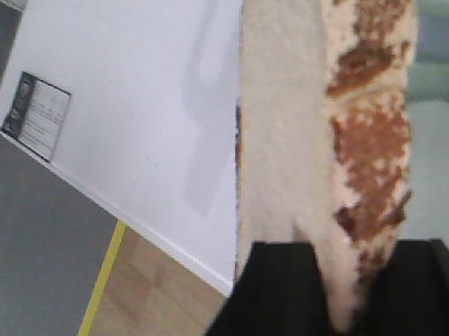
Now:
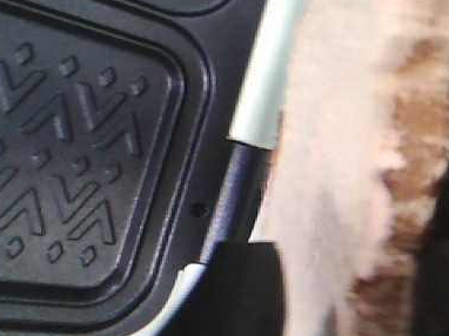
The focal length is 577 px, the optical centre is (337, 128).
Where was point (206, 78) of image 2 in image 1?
out of view
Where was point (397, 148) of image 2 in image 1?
moved
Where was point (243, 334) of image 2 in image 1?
on the gripper
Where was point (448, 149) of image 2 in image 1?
moved
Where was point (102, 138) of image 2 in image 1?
out of view
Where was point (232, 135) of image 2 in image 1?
out of view
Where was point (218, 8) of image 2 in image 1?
out of view
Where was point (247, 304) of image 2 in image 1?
on the gripper
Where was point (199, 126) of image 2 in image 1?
out of view
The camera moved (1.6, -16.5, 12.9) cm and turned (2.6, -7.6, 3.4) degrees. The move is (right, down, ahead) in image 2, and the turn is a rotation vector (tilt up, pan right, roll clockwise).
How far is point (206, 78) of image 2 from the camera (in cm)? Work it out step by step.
Same point in image 1: out of view, so can't triangulate
Estimated depth ≈ 22.9 cm
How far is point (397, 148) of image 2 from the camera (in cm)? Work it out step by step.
Same point in image 1: it moved, so can't triangulate
Estimated depth ≈ 11.4 cm
